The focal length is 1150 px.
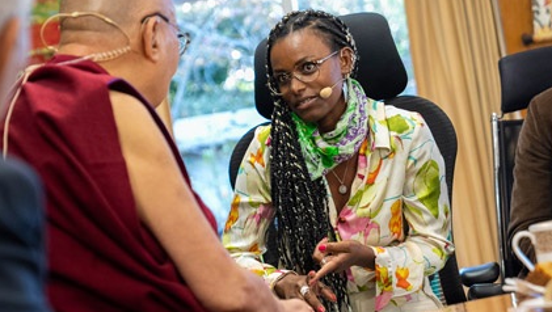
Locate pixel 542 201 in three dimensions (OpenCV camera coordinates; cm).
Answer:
(66, 11, 285)

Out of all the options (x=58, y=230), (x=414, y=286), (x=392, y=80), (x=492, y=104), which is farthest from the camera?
(x=492, y=104)

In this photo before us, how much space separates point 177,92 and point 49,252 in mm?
4402

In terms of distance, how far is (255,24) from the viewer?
601cm

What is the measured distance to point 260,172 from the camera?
301cm

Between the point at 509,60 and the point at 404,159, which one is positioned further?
the point at 509,60

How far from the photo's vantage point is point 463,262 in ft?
17.9

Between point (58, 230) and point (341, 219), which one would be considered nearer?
point (58, 230)

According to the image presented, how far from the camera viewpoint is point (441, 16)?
5.47 meters

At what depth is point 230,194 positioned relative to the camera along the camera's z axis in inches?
240

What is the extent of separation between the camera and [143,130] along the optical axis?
1.85 metres

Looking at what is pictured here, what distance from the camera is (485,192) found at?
541 centimetres

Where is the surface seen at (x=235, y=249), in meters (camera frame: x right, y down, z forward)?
(-0.10, 0.24, 2.94)

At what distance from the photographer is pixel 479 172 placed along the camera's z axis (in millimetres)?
5393

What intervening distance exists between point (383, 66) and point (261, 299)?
4.99 feet

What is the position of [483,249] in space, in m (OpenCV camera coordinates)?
(0.97, 0.44, 5.42)

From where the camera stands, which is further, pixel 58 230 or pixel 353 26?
pixel 353 26

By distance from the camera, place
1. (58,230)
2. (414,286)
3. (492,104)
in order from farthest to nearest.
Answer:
(492,104) → (414,286) → (58,230)

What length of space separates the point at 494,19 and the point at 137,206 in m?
3.87

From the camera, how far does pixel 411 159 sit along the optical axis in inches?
112

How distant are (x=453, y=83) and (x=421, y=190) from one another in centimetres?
269

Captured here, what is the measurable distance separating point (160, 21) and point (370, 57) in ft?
3.88

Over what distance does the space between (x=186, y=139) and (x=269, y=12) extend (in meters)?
0.81
